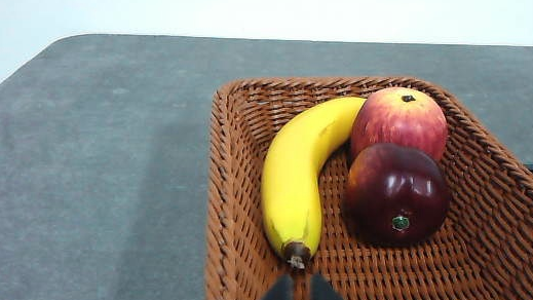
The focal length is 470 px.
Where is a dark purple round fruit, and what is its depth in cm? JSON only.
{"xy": [394, 205], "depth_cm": 27.5}
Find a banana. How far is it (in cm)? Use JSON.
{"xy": [301, 147], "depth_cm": 32.1}
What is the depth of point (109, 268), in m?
0.289
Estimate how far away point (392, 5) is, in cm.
69.9
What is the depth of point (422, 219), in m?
0.279
